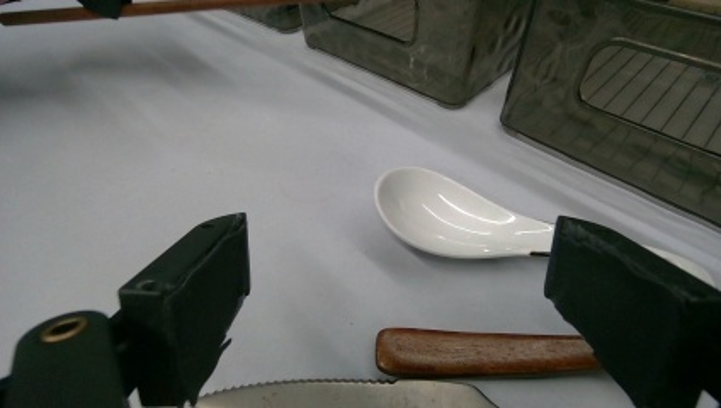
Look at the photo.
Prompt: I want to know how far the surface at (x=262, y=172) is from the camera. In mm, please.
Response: 201

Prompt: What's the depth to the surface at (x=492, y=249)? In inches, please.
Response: 6.0

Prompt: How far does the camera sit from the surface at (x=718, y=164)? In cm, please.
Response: 14.5

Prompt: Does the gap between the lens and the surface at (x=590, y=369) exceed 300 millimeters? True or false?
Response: False

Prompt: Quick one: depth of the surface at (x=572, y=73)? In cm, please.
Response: 16.5

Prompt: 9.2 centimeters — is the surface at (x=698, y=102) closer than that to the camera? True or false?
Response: False

